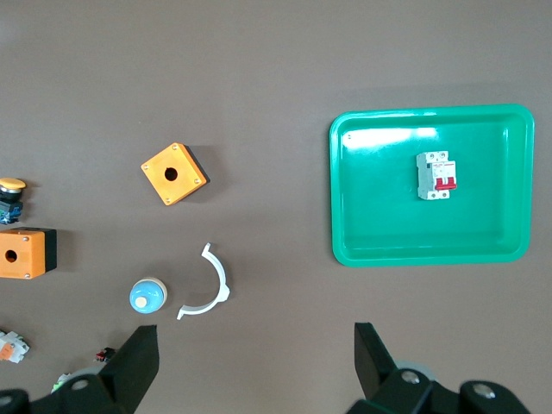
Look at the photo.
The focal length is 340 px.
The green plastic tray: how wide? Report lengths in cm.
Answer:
approximately 33.1 cm
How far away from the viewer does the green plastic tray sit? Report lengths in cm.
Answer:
approximately 59.3 cm
